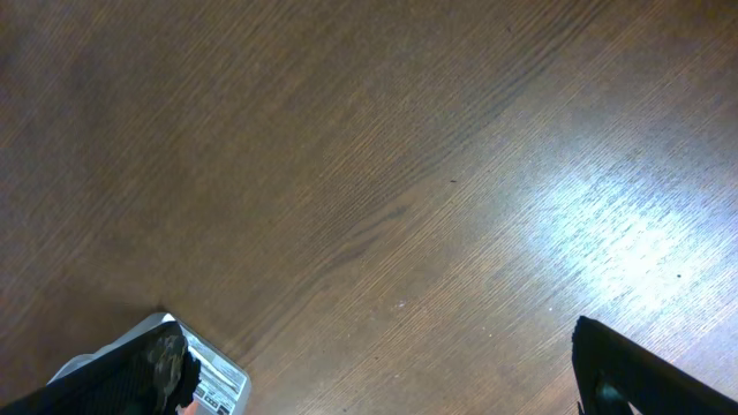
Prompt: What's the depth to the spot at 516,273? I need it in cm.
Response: approximately 33.0 centimeters

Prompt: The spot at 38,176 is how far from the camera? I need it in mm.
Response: approximately 311 millimeters

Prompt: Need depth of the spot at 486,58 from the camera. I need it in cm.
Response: approximately 29.7 centimeters

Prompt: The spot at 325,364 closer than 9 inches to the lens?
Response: no

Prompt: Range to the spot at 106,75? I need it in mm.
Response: approximately 297 millimeters

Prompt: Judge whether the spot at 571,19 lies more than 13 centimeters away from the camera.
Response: yes

